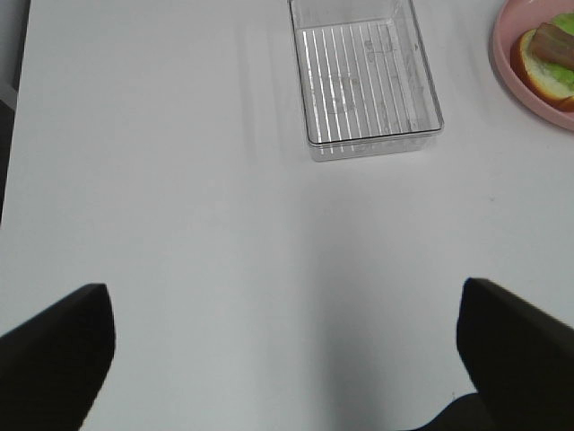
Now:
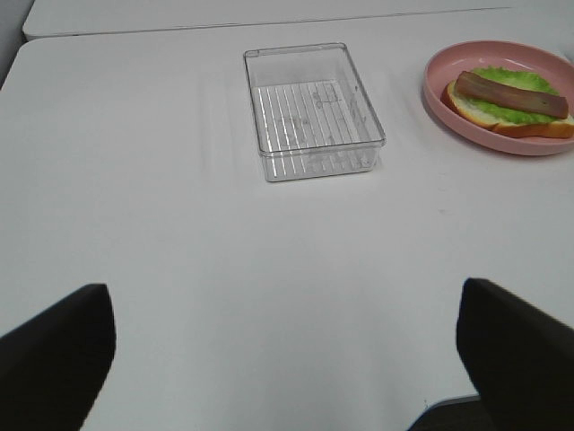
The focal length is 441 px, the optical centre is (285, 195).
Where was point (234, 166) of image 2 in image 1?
[280, 140]
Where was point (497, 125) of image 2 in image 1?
[568, 98]
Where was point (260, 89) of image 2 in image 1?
[305, 32]
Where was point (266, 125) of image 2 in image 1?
[312, 85]
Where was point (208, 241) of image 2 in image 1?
[259, 230]
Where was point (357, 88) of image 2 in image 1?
[417, 47]
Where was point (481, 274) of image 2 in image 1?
[521, 273]
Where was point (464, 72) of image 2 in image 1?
[543, 24]
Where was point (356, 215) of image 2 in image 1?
[404, 202]
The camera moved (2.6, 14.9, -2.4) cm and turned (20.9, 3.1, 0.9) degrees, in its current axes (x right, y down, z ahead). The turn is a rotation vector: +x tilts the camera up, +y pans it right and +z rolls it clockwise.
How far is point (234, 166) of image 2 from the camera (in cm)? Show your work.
Same point in image 1: (280, 140)
Lens distortion: small
Corrected for the turn = (280, 140) rotated by (-20.9, -3.1, -0.9) degrees = (256, 304)
Parallax in y = 304 - 166 = 138 px
Pixels from centre = 304 - 195 = 109 px
Depth = (focal length × move down - pixels from centre × move ahead) / parallax = (441 × 14.9 - 109 × (-2.4)) / 138 = (6570.9 - (-261.6)) / 138 = 6832.5 / 138 = 49.5 cm
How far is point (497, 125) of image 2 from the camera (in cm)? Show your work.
Same point in image 1: (568, 98)
Lens distortion: small
Corrected for the turn = (568, 98) rotated by (-20.9, -3.1, -0.9) degrees = (531, 257)
Parallax in y = 257 - 125 = 132 px
Pixels from centre = 257 - 195 = 62 px
Depth = (focal length × move down - pixels from centre × move ahead) / parallax = (441 × 14.9 - 62 × (-2.4)) / 132 = (6570.9 - (-148.8)) / 132 = 6719.7 / 132 = 50.9 cm
